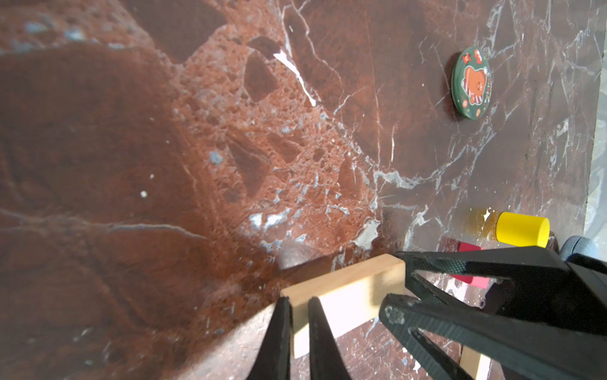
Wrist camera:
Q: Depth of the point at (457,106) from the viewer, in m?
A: The camera is 0.158 meters from the point at (457,106).
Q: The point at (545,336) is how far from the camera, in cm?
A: 7.8 centimeters or so.
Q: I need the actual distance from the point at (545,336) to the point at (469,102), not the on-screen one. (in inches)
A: Straight line: 5.5 inches.
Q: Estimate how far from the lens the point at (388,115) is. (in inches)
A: Somewhere near 5.1 inches.
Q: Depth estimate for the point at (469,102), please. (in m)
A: Estimated at 0.157 meters.
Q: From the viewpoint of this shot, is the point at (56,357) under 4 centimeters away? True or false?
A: False
